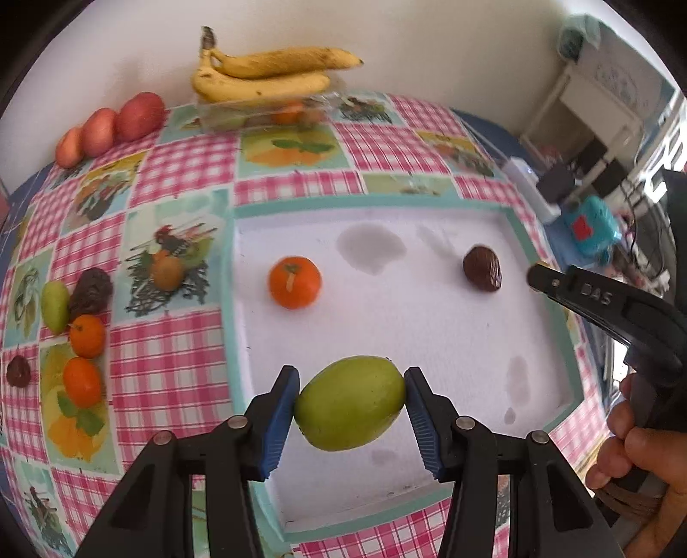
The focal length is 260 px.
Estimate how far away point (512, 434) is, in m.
0.18
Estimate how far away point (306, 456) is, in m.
0.15
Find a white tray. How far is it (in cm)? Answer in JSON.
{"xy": [430, 344], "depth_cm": 19.6}
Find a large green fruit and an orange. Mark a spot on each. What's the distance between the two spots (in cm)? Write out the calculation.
Large green fruit: at (350, 404), depth ≈ 9.2 cm
Orange: at (294, 281), depth ≈ 16.1 cm
Gap in the image plane ≈ 6.1 cm
Depth gap = 16.1 - 9.2 = 6.9 cm
Straight-line distance = √(gap in the image plane² + depth gap²) = √(6.1² + 6.9²) = 9.2 cm
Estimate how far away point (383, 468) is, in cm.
15.5
